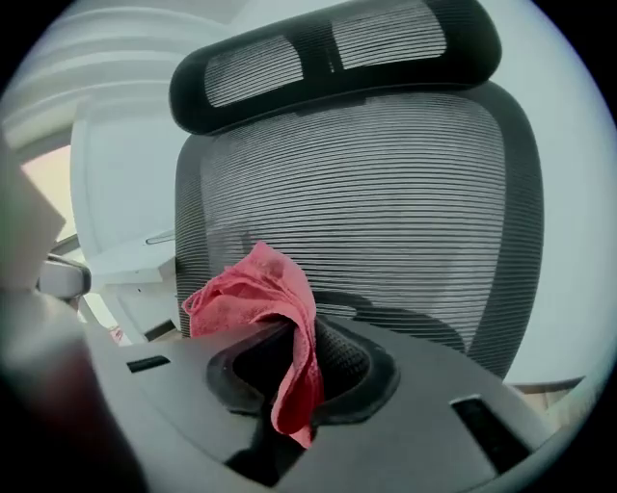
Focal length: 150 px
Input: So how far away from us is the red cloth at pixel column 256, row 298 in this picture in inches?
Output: 4.5 inches
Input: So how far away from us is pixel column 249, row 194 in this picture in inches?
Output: 6.2 inches
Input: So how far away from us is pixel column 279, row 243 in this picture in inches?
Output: 5.6 inches
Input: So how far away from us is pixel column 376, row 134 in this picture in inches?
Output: 4.3 inches
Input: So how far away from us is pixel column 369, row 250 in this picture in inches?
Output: 4.6 inches
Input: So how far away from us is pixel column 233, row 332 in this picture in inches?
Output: 2.8 inches
